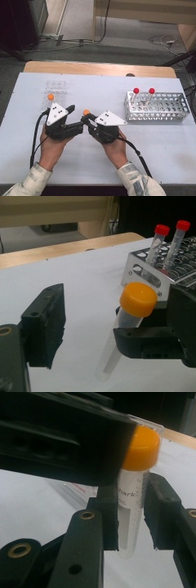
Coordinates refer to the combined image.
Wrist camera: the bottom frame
Query: Which of these two is further from the camera: the orange cap at pixel (140, 447), the spot at (79, 492)?
1: the orange cap at pixel (140, 447)
2: the spot at (79, 492)
Result: 2
Query: Straight-line distance, the spot at (79, 492) to the orange cap at pixel (140, 447)?
1: 0.206 m
2: 0.444 m
Result: 1
Query: please estimate depth for the spot at (143, 467)
1: 0.104 m
2: 0.033 m
3: 0.049 m
4: 0.071 m
Result: 4
Query: please estimate depth for the spot at (192, 443)
1: 0.896 m
2: 0.422 m
Result: 2
Query: What's the depth to the spot at (28, 554)?
1: 0.060 m
2: 0.042 m
3: 0.086 m
4: 0.124 m
Result: 1
Query: Could you work out the distance between the spot at (192, 443) and the spot at (70, 579)?
1: 0.103 m
2: 0.219 m
3: 0.048 m
4: 0.470 m
Result: 4
